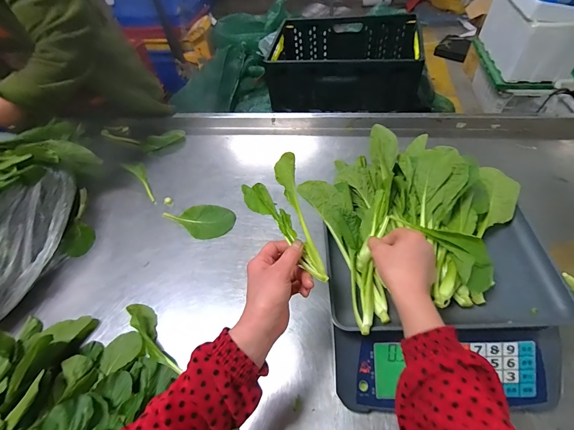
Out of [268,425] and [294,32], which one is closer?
[268,425]

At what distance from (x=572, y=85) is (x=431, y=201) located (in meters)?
1.323

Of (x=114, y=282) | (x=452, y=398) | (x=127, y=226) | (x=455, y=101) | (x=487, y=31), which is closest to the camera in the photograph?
(x=452, y=398)

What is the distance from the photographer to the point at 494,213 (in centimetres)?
48.1

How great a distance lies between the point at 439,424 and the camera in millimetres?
265

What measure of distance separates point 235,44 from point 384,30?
91.7cm

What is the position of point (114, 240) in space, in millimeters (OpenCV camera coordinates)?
(-406, 59, 706)

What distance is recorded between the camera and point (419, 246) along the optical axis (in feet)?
1.229

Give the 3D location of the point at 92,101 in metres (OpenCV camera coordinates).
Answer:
(-0.566, -0.330, 0.870)

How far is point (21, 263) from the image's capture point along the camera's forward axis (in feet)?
1.931

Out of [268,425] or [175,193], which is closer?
[268,425]

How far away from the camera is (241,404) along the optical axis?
308 millimetres

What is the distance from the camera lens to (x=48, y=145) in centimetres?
67.1

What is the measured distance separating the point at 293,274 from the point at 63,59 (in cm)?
69.2

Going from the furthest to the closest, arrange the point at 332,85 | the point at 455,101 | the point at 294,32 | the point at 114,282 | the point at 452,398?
the point at 455,101 > the point at 294,32 > the point at 332,85 > the point at 114,282 > the point at 452,398

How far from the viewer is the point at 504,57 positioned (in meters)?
1.659

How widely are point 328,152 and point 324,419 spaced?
61.8cm

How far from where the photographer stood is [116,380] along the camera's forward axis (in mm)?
483

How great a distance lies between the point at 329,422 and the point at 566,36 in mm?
2005

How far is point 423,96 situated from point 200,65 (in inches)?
54.88

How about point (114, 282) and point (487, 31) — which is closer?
point (114, 282)

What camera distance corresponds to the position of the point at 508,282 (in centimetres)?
45.9

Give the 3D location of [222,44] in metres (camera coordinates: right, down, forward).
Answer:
(-0.401, -1.059, 1.852)
